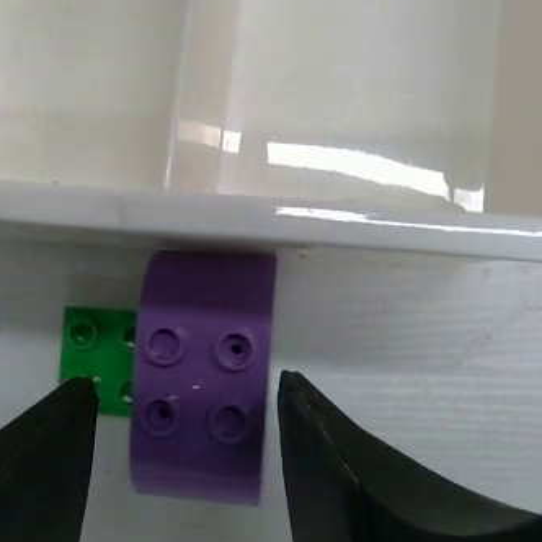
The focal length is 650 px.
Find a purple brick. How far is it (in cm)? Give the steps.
Position in the image: (203, 315)
Endpoints: (135, 370), (267, 379)
Size in pixels = √((267 − 135)² + (379 − 370)²) = 132 px
Physical size ≈ 3.0 cm
Depth = focal length × physical size / size in pixels = 650 × 3.0 / 132 = 14.8 cm
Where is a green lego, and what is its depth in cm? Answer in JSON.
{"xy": [98, 333], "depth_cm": 19.3}
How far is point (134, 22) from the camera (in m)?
0.201
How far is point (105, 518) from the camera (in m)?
0.198
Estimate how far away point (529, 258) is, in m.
0.099
